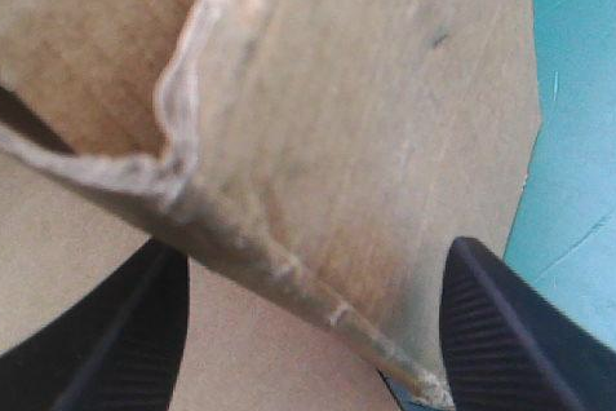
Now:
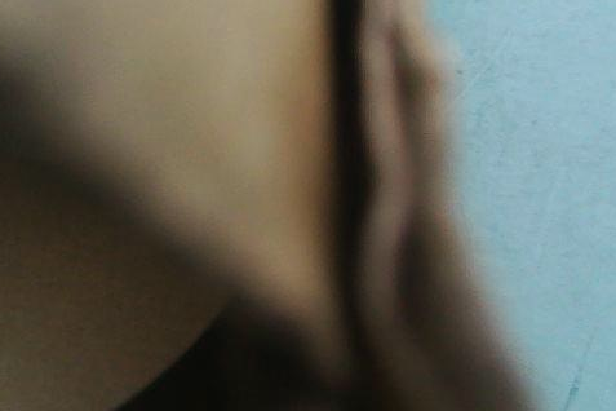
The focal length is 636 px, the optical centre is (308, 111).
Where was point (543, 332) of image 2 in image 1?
[587, 175]
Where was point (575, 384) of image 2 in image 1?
[599, 219]
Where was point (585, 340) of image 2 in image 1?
out of view
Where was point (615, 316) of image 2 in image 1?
out of view
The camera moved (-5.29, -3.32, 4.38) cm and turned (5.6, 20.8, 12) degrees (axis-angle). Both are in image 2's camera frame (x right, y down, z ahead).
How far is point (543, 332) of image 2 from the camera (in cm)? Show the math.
Match in image 1: (587, 175)
Lens distortion: small
Without the rotation = (587, 175) rotated by (-5.6, -20.8, -12) degrees = (356, 198)
Parallax in x = 356 - 543 = -187 px
Pixels from centre = 356 - 308 = 48 px
Depth = (focal length * move right - pixels from centre * move ahead) / parallax = (636 * (-5.29) - 48 * 4.38) / (-187) = (-3364.44 - 210.24) / (-187) = -3574.68 / (-187) = 19.1 cm
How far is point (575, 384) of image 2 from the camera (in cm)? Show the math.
Match in image 1: (599, 219)
Lens distortion: small
Without the rotation = (599, 219) rotated by (-5.6, -20.8, -12) degrees = (374, 235)
Parallax in x = 374 - 575 = -201 px
Pixels from centre = 374 - 308 = 66 px
Depth = (focal length * move right - pixels from centre * move ahead) / parallax = (636 * (-5.29) - 66 * 4.38) / (-201) = (-3364.44 - 289.08) / (-201) = -3653.52 / (-201) = 18.2 cm
